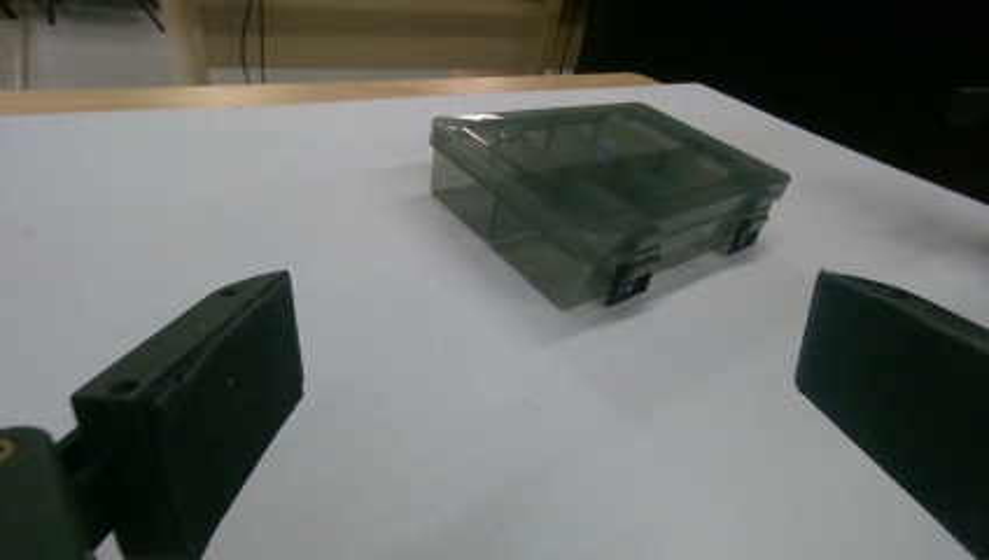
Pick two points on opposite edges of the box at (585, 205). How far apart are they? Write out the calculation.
True size ~ 20.9 cm
Edge pixels: (457, 214), (783, 193)
Size in the image = sqrt((783 - 457)**2 + (214 - 193)**2) = 327 px
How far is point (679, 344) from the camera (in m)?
0.25
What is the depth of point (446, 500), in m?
0.16
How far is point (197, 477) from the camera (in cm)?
6.3
